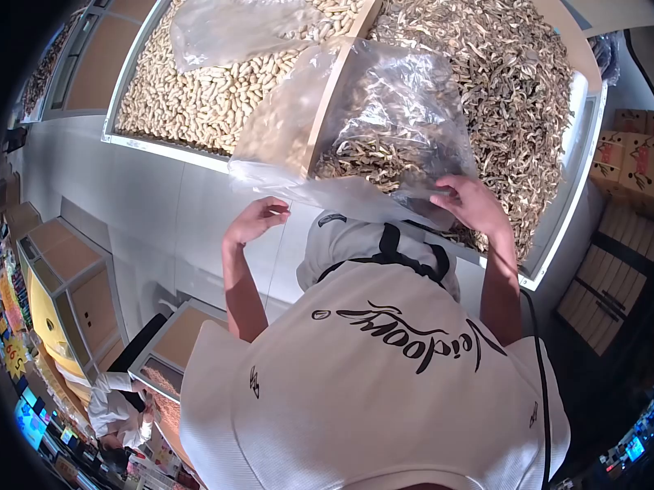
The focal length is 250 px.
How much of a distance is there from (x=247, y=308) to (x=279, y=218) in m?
0.183

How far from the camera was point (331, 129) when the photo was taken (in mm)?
479

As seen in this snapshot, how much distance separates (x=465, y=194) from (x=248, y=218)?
368mm

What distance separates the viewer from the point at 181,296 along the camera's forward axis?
1968 mm

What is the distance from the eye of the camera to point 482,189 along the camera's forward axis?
0.327 metres

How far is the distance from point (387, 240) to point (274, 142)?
35.8 centimetres

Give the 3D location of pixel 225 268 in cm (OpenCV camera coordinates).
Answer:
(-18.7, 4.0, 43.0)

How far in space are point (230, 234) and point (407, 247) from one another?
31.6 cm

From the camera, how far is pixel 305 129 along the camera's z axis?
52.1 centimetres

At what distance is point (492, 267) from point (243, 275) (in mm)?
434

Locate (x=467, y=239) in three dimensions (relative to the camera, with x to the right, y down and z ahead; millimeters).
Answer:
(366, -20, 584)

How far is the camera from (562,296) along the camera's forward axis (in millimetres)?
1515

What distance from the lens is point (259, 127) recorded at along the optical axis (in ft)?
1.782

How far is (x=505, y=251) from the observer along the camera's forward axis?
1.008ft

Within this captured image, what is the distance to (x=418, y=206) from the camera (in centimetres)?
57.4

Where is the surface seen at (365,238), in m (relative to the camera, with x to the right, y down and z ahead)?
(0.067, -0.012, 0.440)

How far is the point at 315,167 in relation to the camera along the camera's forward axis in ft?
1.663
